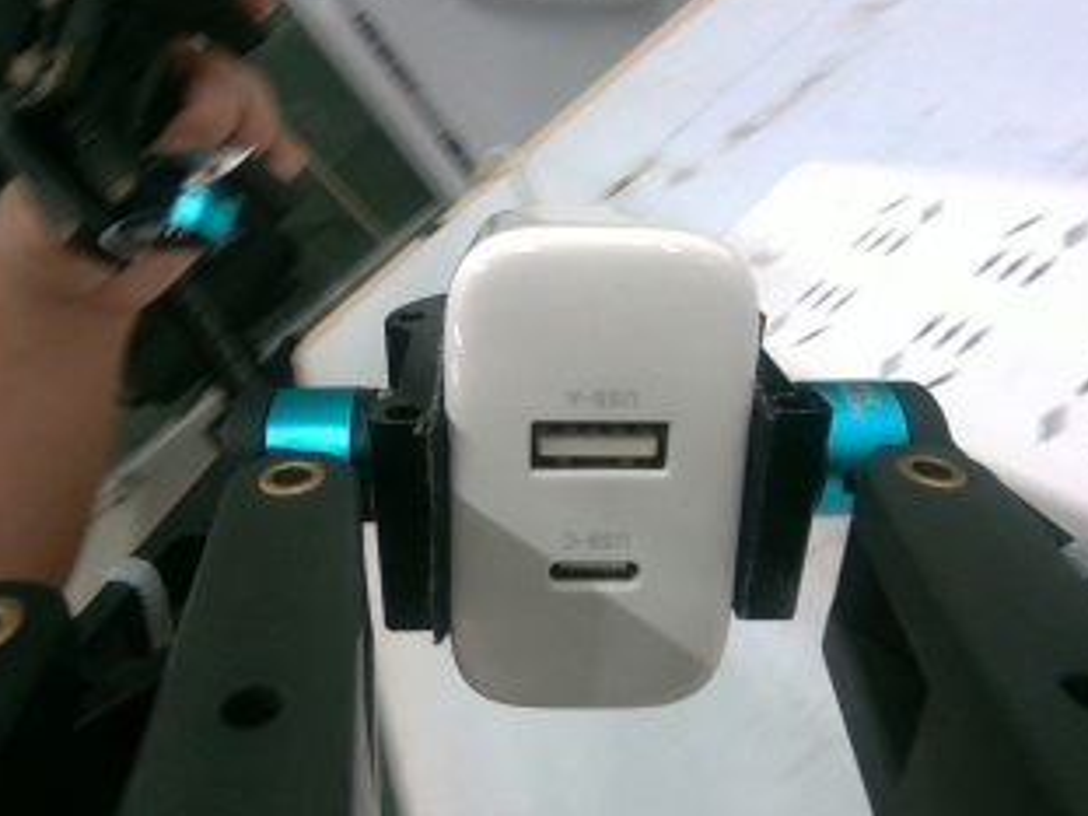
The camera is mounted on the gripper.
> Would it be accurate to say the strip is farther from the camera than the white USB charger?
yes
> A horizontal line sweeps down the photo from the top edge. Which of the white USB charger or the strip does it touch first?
the strip
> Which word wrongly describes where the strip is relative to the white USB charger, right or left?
left
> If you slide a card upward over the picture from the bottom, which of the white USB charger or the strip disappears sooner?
the white USB charger
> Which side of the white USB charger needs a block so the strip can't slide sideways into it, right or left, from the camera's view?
right
